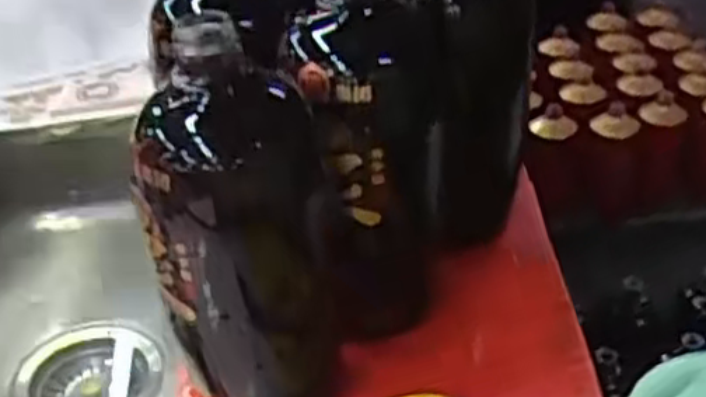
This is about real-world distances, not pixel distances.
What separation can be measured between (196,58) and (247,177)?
57mm

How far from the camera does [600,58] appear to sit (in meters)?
2.076

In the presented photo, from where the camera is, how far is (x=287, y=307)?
0.508m

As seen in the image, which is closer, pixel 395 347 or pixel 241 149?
pixel 241 149

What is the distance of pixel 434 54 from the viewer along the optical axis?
1.782 feet

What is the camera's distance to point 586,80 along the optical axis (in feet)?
6.512

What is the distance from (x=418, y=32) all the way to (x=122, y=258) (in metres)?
0.344

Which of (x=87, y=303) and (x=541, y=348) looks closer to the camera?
(x=541, y=348)

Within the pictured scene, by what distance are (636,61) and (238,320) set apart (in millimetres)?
1821

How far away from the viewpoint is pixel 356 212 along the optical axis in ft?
1.568

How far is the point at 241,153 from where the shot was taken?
40.5cm

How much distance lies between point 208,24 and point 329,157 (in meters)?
0.095

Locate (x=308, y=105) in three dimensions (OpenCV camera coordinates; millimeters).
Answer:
(-20, -41, 443)

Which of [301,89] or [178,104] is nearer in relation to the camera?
[178,104]

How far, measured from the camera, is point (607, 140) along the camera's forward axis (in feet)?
5.666

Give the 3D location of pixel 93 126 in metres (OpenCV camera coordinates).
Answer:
(-0.215, -0.059, 0.813)

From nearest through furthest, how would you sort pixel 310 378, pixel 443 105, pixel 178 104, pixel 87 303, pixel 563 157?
pixel 178 104
pixel 310 378
pixel 443 105
pixel 87 303
pixel 563 157

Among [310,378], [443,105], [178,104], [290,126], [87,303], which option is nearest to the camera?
[178,104]

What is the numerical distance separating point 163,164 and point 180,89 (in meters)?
0.035

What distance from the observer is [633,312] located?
123.1 centimetres

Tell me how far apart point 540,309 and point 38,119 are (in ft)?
1.486

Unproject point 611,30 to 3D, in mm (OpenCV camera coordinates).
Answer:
(572, -372, 2215)

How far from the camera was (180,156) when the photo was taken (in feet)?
1.335
